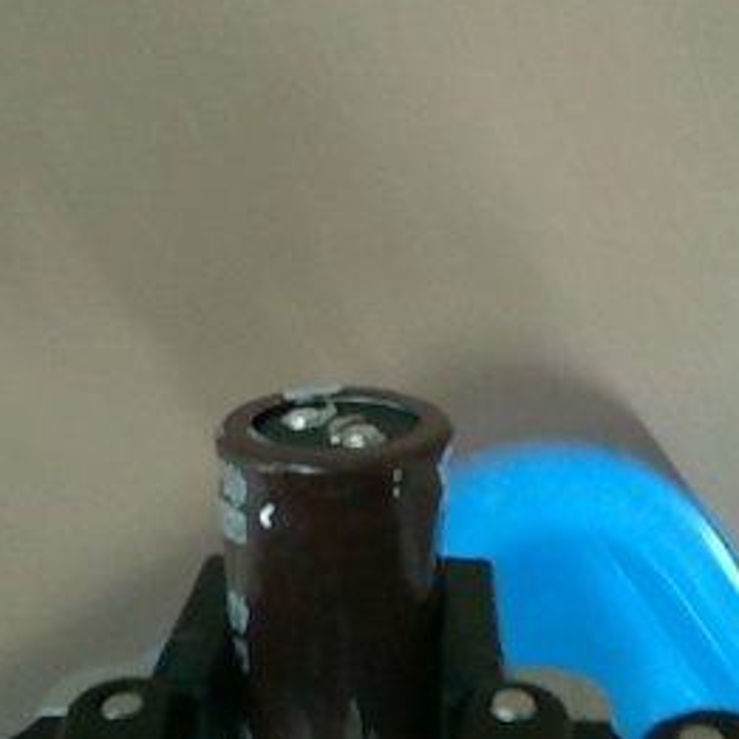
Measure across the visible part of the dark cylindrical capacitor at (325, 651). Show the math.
Actual size ~ 2.4 cm
Edges: (236, 651), (434, 651)
Apparent size = 434 - 236 = 198 px
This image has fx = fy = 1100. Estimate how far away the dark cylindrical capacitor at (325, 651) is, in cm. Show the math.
Distance = focal length * actual size / apparent size = 1100 * 2.4 / 198 = 13.3 cm
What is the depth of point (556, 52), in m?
0.225
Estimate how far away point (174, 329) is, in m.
0.243
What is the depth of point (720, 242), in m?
0.226
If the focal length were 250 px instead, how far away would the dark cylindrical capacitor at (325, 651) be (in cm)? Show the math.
Distance = focal length * actual size / apparent size = 250 * 2.4 / 198 = 3.0 cm
